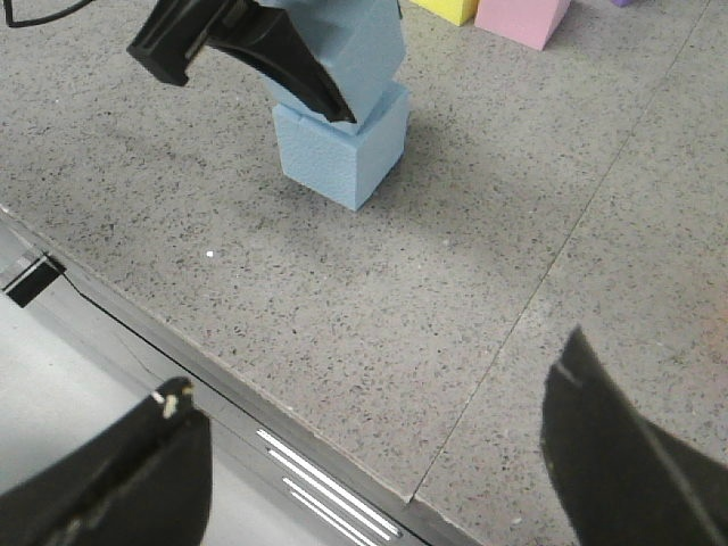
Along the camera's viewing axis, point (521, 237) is 35.9cm out.
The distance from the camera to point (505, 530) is 27.0cm.
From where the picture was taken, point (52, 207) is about 36.3cm away.
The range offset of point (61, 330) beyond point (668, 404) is 91.1cm.
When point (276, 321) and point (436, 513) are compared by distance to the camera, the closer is point (436, 513).
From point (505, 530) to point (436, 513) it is 3.3cm.
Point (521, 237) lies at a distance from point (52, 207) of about 30.1cm.
